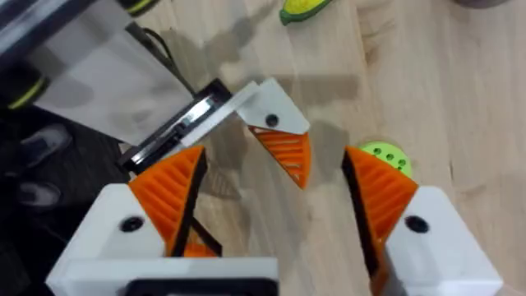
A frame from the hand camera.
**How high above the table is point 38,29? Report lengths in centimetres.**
28.0 centimeters

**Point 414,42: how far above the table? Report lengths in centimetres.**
0.0 centimeters

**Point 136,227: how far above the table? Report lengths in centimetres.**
31.1 centimeters

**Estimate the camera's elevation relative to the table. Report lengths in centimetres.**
39.6 centimeters

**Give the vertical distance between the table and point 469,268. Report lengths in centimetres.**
32.5 centimeters

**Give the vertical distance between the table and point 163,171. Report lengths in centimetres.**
28.0 centimeters

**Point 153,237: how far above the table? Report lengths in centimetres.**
31.7 centimeters

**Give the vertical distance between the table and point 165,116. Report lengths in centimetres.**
18.5 centimeters

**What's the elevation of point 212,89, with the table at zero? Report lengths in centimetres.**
17.2 centimeters

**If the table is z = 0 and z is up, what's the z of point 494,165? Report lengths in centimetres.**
0.0 centimeters

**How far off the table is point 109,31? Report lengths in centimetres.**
24.6 centimeters

